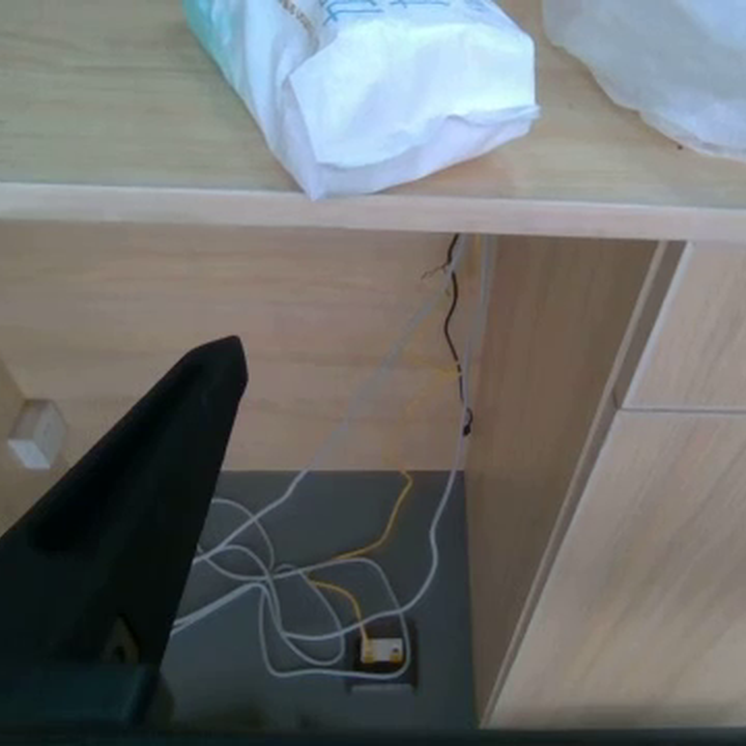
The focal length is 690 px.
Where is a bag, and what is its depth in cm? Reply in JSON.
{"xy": [384, 83], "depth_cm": 27.2}
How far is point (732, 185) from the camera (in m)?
0.338
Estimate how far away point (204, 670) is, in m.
1.106
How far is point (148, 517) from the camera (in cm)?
8.8
